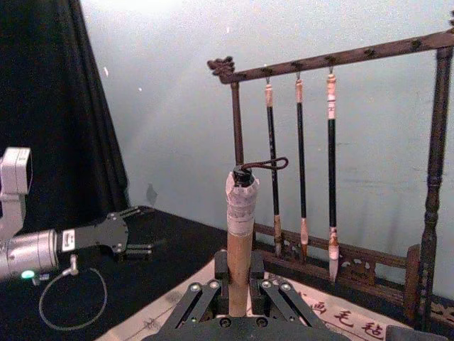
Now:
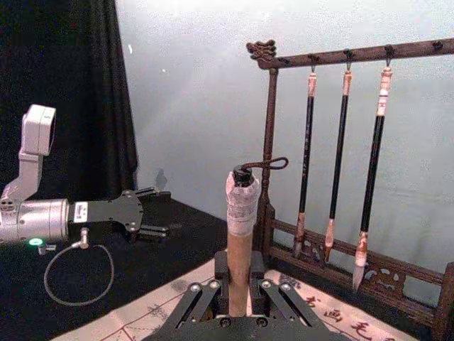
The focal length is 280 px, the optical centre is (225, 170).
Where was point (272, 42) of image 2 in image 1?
[230, 58]
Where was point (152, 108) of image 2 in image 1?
[134, 126]
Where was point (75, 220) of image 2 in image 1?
[64, 248]
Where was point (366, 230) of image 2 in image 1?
[334, 225]
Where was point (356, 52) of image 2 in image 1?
[303, 62]
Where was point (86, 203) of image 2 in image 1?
[73, 231]
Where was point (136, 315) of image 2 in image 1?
[133, 331]
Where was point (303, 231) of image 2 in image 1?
[281, 231]
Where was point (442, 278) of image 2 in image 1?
[405, 262]
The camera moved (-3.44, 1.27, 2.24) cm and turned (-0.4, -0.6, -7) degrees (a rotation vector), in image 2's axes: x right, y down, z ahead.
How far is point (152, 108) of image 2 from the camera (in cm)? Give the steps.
In image 1: (134, 126)
Lens distortion: small
Without the rotation = (134, 126) rotated by (0.4, 0.6, 7) degrees = (143, 114)
Disparity in x = 143 - 152 = -9 px, too small to triangulate
Estimated depth ≈ 85.8 cm
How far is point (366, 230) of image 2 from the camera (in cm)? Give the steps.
In image 1: (334, 225)
Lens distortion: small
Without the rotation = (334, 225) rotated by (0.4, 0.6, 7) degrees = (330, 236)
Disparity in x = 330 - 366 = -36 px
Pixels from centre = 330 - 225 = 105 px
Depth = (focal length × move right - pixels from centre × move ahead) / disparity = (280 × (-3.44) - 105 × 2.24) / (-36) = (-963.2 - 235.2) / (-36) = -1198.4 / (-36) = 33.3 cm
